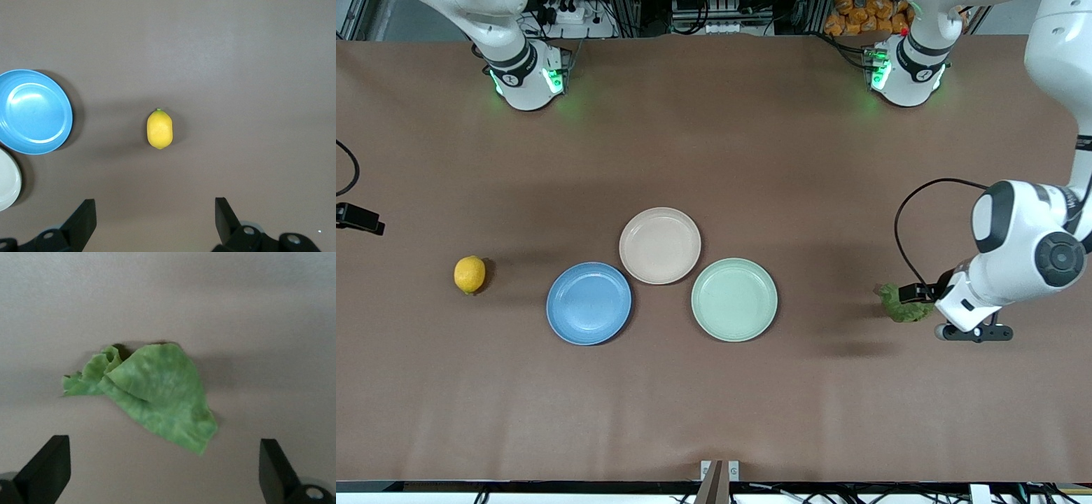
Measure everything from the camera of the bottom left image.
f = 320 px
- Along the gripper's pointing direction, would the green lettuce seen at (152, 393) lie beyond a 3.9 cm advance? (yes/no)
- Yes
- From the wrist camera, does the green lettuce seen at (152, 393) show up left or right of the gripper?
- Left
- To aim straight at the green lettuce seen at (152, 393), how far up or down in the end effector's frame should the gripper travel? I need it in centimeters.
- 0.7 cm up
